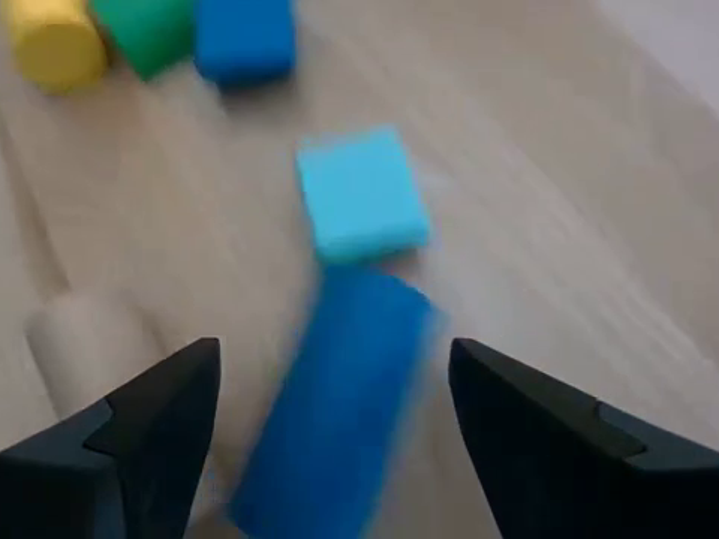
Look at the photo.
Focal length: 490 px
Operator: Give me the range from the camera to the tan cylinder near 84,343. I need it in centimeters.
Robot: 11.9 centimeters
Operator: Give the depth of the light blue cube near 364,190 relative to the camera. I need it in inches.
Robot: 5.0 inches
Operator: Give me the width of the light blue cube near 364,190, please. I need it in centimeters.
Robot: 3.0 centimeters
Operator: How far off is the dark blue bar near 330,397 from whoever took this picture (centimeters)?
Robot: 11.1 centimeters
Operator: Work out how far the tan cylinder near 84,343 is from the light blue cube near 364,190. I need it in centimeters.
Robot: 8.0 centimeters
